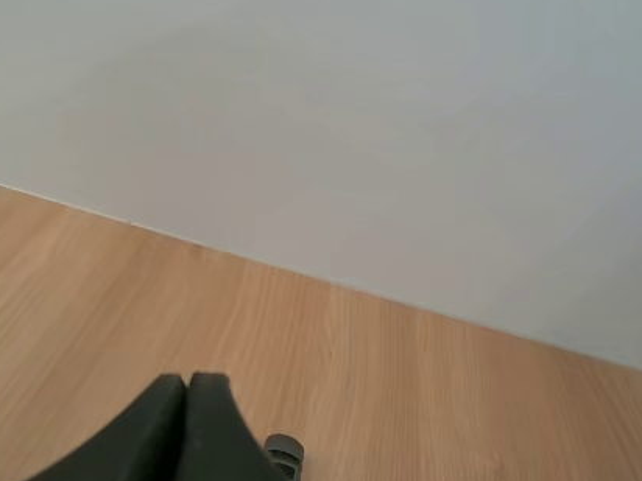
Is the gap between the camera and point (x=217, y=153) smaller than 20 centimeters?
no
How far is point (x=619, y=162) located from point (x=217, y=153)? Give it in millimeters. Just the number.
326
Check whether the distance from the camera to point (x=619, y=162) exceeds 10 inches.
yes
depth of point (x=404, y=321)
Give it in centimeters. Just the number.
56.6
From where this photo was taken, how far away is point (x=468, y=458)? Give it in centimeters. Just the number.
45.0
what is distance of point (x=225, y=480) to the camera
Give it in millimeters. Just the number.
73
